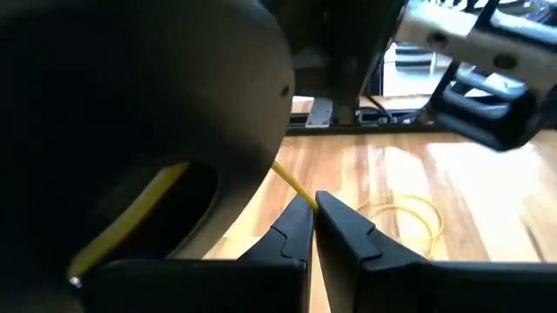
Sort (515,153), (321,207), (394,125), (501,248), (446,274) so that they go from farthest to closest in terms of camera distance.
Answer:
(394,125), (515,153), (501,248), (321,207), (446,274)

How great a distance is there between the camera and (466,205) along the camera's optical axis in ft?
1.237

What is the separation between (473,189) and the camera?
1.304 feet

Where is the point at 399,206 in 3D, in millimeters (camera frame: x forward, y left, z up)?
(396, -166, -67)

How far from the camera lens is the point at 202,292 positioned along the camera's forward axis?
0.116ft

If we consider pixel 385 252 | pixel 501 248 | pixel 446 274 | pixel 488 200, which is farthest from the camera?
pixel 488 200

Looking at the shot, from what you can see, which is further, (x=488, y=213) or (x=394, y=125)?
(x=394, y=125)

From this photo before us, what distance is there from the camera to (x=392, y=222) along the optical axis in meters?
0.376

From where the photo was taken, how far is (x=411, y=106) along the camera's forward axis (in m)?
0.570

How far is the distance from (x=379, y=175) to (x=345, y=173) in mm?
53

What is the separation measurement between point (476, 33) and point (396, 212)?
0.325 metres

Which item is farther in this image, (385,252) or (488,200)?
(488,200)

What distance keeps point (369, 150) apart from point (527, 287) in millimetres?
497

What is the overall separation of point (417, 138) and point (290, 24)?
48.5 cm

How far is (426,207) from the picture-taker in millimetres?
387

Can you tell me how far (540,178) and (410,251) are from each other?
1.553ft

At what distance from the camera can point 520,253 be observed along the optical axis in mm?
312

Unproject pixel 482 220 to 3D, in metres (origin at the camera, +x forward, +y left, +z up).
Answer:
(0.354, -0.256, -0.078)

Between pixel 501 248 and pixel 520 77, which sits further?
pixel 501 248

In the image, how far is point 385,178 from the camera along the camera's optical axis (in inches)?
17.54

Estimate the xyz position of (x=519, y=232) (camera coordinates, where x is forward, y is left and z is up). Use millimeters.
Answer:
(332, -284, -88)

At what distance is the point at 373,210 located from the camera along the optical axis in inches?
15.62

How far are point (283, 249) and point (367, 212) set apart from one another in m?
0.360
